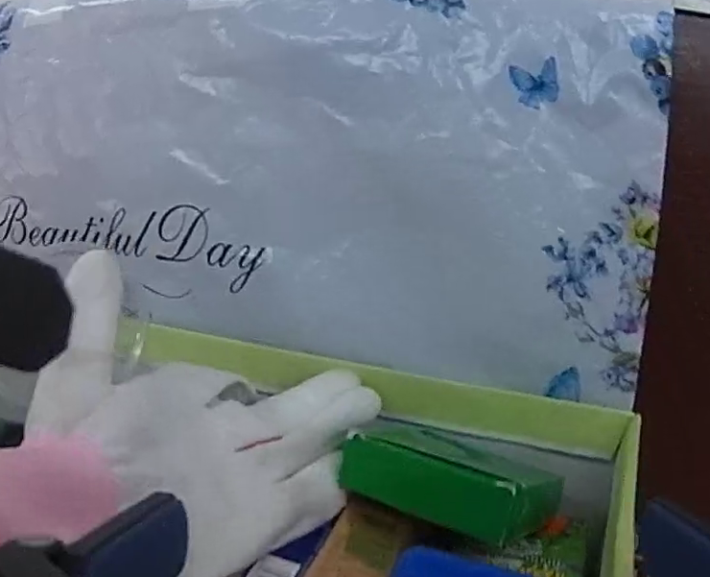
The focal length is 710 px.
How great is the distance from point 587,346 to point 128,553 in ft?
0.655

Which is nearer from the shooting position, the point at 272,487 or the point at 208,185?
the point at 272,487

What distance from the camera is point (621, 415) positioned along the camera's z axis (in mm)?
249

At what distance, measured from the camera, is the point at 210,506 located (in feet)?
0.678

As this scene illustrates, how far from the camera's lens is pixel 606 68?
24.0cm

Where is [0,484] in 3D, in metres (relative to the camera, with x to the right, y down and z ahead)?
(-0.087, 0.046, 0.154)

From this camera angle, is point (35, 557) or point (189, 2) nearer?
point (35, 557)

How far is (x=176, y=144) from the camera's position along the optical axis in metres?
0.306

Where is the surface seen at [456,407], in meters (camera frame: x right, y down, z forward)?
(0.039, 0.046, 0.272)

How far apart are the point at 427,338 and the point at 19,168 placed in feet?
0.754

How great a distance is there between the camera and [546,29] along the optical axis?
245mm

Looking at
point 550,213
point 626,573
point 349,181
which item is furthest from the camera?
point 349,181

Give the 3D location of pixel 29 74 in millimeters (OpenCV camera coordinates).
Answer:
(-169, -111, 331)

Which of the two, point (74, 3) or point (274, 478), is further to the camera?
point (74, 3)

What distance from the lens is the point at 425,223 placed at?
27.3 cm

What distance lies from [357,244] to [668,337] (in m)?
0.126

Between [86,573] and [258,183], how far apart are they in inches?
8.62

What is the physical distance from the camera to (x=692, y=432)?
25.0cm

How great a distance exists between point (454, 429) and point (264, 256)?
0.106 metres

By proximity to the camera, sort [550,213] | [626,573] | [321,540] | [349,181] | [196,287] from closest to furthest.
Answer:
[626,573] < [321,540] < [550,213] < [349,181] < [196,287]

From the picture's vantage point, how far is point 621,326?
254mm

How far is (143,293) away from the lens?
32.7 cm

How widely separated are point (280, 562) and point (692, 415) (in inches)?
6.41
